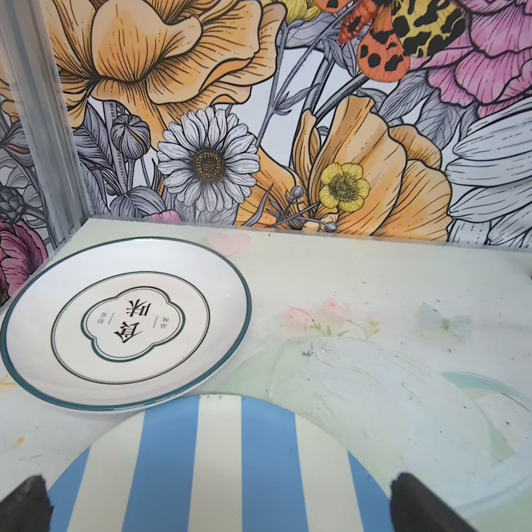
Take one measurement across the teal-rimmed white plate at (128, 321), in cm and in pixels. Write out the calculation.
Real size ~ 19.1 cm
Opposite edges: (2, 358), (249, 291)
Size in pixels = sqrt((249 - 2)**2 + (358 - 291)**2) = 256 px
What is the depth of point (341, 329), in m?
0.299
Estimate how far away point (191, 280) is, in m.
0.331
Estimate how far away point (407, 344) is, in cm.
28.7
